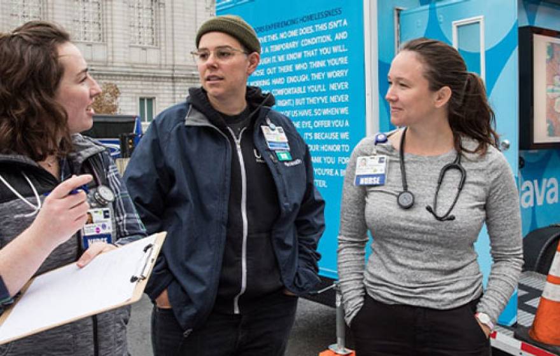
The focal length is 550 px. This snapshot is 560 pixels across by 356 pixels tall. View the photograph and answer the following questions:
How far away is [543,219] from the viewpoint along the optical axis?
3945mm

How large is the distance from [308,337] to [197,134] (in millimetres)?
3164

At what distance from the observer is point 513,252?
215 cm

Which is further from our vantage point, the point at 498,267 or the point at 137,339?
the point at 137,339

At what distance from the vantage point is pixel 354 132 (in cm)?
364

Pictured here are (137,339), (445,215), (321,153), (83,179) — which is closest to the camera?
(83,179)

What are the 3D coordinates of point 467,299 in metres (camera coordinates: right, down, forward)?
(0.70, 0.45, 2.04)

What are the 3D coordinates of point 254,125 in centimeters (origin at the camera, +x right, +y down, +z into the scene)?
(-11, -23, 236)

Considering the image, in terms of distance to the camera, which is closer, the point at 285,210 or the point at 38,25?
the point at 38,25

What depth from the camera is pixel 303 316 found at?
5.45m

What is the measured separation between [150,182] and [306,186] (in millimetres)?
734

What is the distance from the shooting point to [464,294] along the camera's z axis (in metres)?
2.02

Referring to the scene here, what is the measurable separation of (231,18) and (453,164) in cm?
110

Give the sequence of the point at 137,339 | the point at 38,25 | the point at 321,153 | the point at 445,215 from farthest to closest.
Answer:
1. the point at 137,339
2. the point at 321,153
3. the point at 445,215
4. the point at 38,25

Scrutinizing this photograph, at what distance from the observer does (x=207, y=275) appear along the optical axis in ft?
6.89

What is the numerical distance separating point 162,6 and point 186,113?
47457 millimetres

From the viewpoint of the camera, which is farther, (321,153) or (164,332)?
(321,153)

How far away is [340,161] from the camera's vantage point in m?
3.80

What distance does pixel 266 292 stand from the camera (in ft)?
7.32

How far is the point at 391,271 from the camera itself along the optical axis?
2.08 metres

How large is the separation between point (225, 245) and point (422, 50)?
1.09m

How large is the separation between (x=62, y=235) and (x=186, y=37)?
4855 centimetres

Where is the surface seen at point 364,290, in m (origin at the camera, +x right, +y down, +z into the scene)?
(0.34, 0.46, 2.22)
